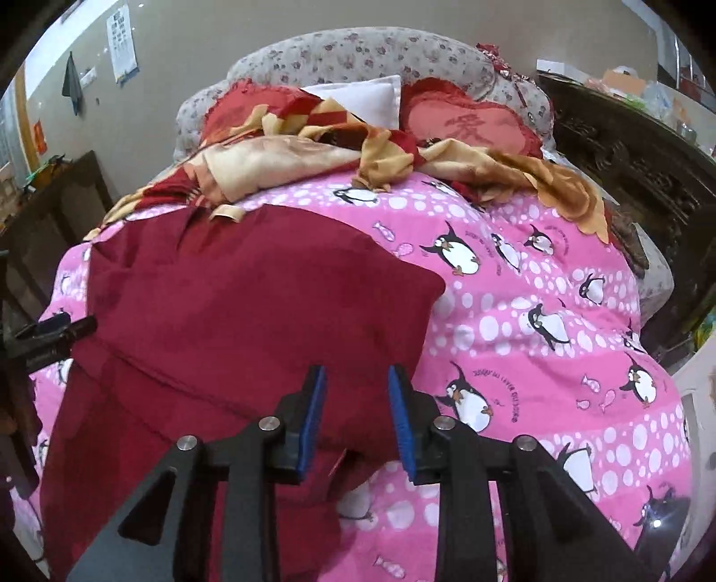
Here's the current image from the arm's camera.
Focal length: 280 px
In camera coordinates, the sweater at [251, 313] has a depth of 19.0cm.
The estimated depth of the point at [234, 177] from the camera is 28.2cm.
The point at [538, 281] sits 28.5cm from the camera.
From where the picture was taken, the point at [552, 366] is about 18.5cm away.
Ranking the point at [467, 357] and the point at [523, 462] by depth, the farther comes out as the point at [467, 357].
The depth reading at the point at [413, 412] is 8.4cm.
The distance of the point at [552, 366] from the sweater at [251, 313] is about 24.6cm.
